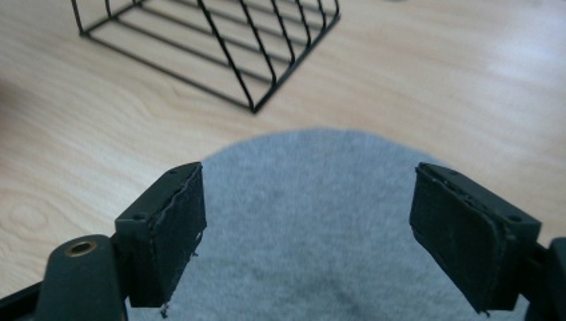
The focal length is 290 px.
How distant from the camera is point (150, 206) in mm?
69

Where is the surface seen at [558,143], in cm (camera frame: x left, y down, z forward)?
(-20.0, -1.2, 20.9)

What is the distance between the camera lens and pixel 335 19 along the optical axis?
0.289m

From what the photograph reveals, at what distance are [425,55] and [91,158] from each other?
282 mm

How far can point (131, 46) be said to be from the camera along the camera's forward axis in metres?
0.259

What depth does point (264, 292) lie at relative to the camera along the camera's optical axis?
14.2 centimetres

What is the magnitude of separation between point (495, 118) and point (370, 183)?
0.127m

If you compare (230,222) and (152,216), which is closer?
(152,216)

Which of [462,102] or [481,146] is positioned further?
[462,102]

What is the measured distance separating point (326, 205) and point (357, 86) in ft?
0.377

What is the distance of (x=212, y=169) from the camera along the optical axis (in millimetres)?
179

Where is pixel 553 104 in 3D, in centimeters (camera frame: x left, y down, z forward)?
(-21.8, -4.4, 23.2)

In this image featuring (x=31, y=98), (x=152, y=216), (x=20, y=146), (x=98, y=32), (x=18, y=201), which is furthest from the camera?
(x=98, y=32)

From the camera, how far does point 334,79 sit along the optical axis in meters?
0.240

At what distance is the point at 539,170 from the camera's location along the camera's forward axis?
0.639ft

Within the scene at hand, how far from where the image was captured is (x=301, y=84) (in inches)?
9.27

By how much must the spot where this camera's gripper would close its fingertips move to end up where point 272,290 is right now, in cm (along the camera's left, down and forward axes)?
(1.3, 5.8, 3.0)

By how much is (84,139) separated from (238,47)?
0.144 meters

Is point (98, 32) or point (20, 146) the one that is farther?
point (98, 32)

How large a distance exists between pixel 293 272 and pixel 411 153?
0.109m

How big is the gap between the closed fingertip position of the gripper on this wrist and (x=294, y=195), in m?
0.062

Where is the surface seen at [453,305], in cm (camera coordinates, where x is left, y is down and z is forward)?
(-8.5, 7.2, 14.3)

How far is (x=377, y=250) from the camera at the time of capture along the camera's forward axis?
15.5 cm

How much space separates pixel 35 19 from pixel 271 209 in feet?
1.001

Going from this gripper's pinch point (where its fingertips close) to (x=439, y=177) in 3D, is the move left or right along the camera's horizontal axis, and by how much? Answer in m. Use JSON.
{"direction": "right", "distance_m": 0.037}

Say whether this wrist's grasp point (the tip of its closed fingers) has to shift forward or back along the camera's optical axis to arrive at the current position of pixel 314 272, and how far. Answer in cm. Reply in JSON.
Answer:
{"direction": "forward", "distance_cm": 3.6}

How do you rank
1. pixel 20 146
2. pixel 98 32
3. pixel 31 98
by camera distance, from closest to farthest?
pixel 20 146, pixel 31 98, pixel 98 32
